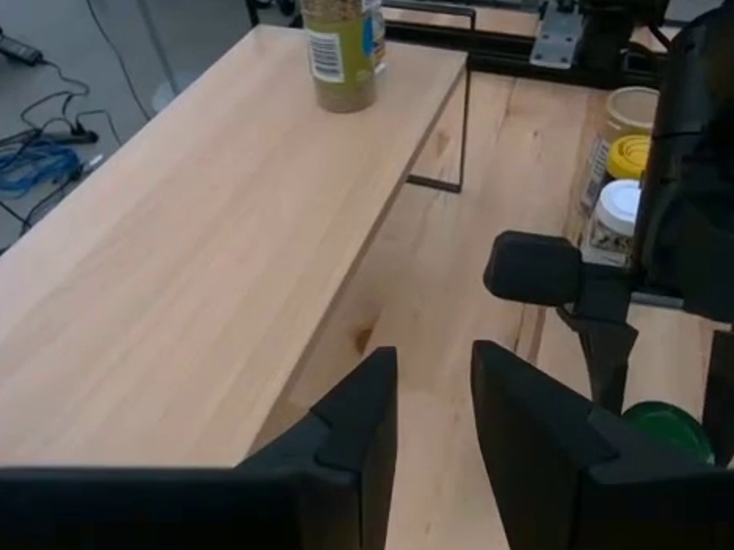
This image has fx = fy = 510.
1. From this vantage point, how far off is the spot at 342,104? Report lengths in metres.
roughly 0.360 metres
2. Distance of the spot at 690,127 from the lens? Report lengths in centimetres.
roughly 21.4 centimetres
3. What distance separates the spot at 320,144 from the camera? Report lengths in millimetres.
roughly 343 millimetres
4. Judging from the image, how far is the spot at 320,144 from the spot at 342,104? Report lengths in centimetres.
roughly 4.0 centimetres
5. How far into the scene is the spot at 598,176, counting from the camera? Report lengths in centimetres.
roughly 44.2 centimetres
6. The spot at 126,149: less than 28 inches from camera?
yes
